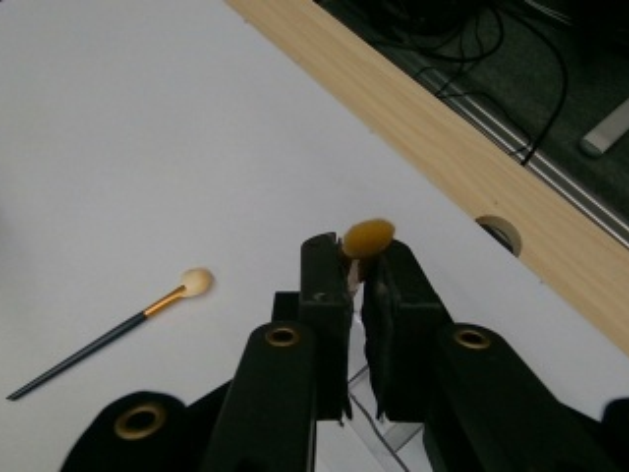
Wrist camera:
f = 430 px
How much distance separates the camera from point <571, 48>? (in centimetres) 139.5
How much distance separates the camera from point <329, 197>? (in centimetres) 37.8
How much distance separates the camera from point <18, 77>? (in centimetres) 43.4
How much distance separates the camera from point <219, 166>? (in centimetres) 39.0
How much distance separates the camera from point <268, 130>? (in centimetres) 40.9
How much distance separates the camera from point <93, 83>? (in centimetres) 43.2
